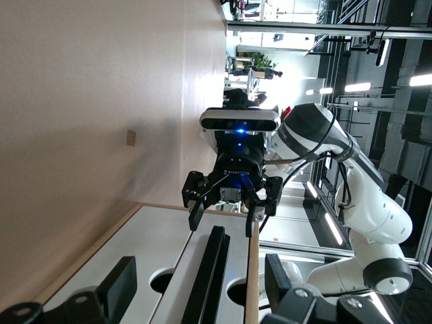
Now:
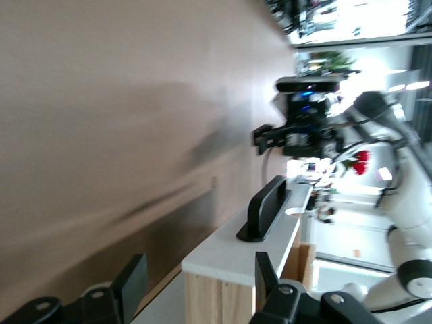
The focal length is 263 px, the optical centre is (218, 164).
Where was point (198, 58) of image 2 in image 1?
out of view
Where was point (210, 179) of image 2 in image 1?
[125, 133]
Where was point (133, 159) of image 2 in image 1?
out of view
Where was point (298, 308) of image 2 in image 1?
on the gripper
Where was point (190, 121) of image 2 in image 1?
[92, 31]
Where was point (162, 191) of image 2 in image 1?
[37, 121]
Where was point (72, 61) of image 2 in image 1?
out of view
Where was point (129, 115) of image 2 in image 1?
out of view
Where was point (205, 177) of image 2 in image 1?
[118, 127]
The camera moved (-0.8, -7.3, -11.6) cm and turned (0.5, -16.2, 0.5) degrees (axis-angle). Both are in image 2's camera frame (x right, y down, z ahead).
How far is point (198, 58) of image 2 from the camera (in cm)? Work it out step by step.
Match in image 1: out of view, so can't triangulate
Estimated depth ≈ 44.4 cm
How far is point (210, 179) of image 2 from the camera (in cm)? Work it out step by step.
Match in image 1: (125, 133)
Lens distortion: small
Corrected for the turn = (125, 133) rotated by (-0.5, 16.2, -0.5) degrees = (203, 137)
Parallax in y = 137 - 179 = -42 px
Pixels from centre = 137 - 164 = -27 px
Depth = (focal length × move down - pixels from centre × move ahead) / parallax = (263 × (-7.3) - (-27) × (-11.6)) / (-42) = (-1919.9 - 313.2) / (-42) = -2233.1 / (-42) = 53.2 cm
